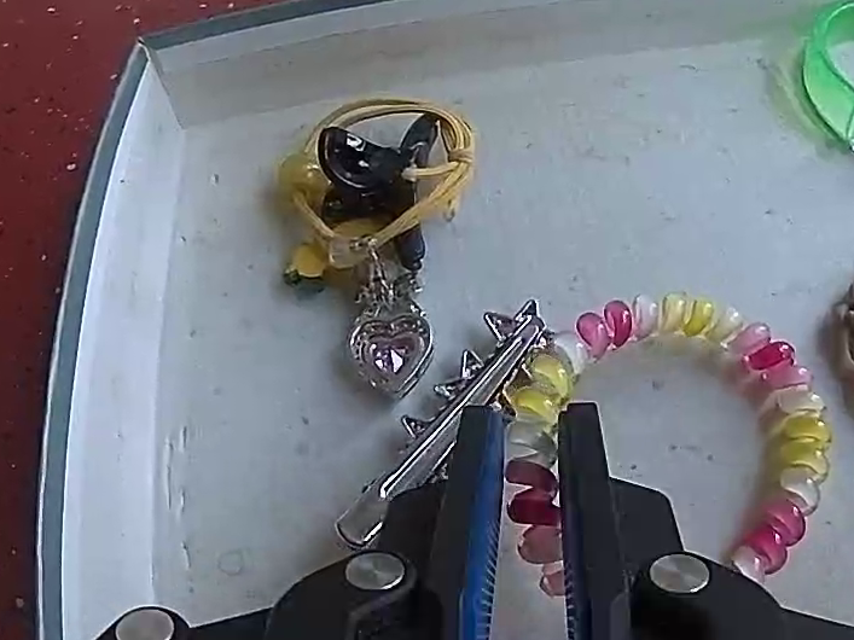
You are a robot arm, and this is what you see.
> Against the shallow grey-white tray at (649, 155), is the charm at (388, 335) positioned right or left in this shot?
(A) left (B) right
A
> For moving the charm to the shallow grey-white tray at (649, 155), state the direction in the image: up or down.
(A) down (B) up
B
